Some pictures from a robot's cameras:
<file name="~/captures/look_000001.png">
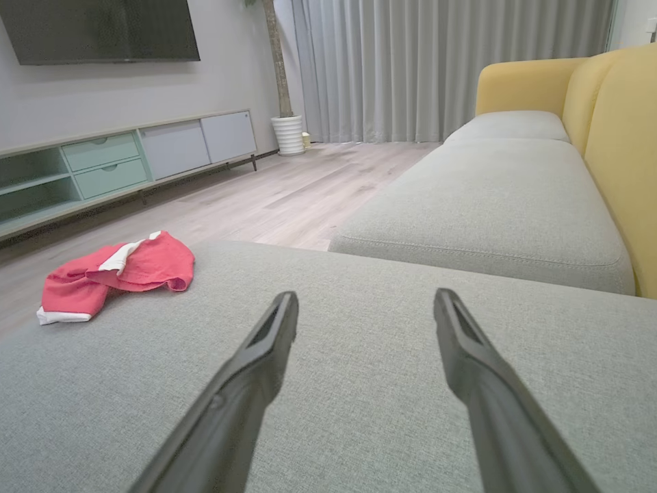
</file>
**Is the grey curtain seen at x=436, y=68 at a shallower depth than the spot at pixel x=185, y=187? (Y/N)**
N.

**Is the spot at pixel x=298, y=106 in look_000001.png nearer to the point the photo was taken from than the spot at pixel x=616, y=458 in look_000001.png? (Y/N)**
N.

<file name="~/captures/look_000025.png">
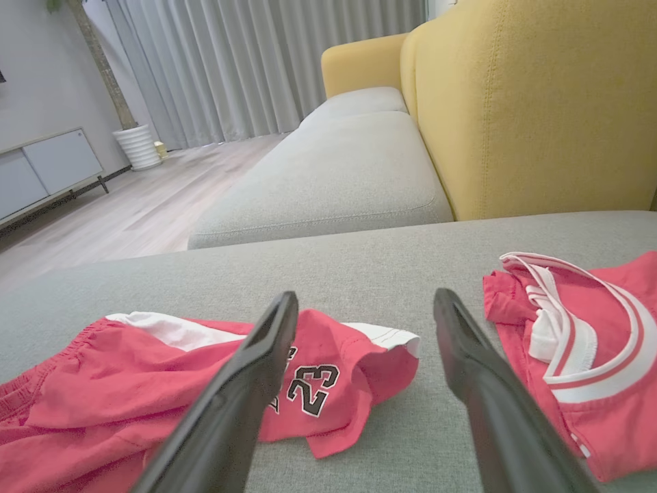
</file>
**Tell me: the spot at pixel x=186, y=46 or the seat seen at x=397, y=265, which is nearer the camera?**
The seat seen at x=397, y=265.

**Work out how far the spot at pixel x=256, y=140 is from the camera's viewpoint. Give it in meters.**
3.74 m.

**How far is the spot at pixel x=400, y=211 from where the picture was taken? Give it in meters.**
0.64 m.

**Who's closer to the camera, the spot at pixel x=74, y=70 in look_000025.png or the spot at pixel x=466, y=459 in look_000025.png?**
The spot at pixel x=466, y=459 in look_000025.png.

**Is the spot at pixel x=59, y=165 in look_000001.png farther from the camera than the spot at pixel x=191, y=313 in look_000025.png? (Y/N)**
Y.

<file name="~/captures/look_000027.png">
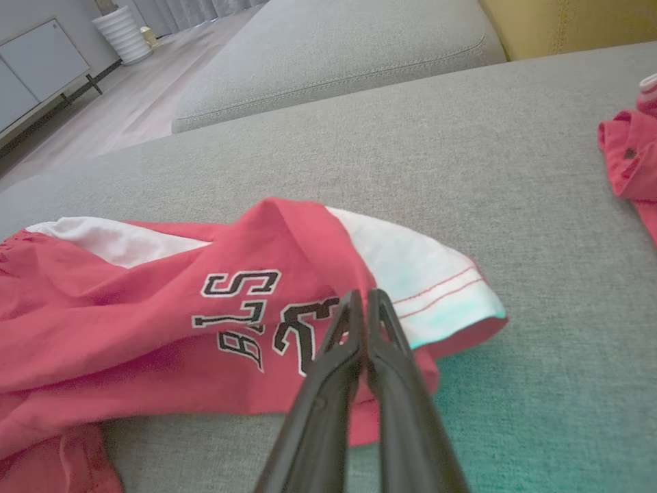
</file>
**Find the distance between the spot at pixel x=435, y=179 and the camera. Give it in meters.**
0.20 m.

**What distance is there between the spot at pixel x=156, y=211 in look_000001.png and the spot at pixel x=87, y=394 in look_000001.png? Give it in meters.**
2.17 m.

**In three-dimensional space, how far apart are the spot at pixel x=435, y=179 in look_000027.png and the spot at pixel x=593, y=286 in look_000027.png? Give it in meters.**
0.10 m.

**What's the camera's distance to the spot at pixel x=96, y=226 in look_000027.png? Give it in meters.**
0.22 m.

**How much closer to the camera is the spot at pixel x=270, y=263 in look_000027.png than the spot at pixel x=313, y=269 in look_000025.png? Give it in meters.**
0.27 m.

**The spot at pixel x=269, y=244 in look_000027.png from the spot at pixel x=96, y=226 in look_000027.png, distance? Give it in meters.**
0.15 m.

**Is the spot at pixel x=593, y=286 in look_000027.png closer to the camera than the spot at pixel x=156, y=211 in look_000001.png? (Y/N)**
Y.

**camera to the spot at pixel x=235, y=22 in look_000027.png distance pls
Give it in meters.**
3.05 m.

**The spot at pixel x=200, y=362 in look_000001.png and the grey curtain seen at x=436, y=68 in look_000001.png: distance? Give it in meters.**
3.81 m.

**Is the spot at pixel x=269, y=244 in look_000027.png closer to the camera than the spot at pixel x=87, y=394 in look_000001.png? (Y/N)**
Y.

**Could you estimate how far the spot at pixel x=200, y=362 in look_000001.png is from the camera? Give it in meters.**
0.33 m.

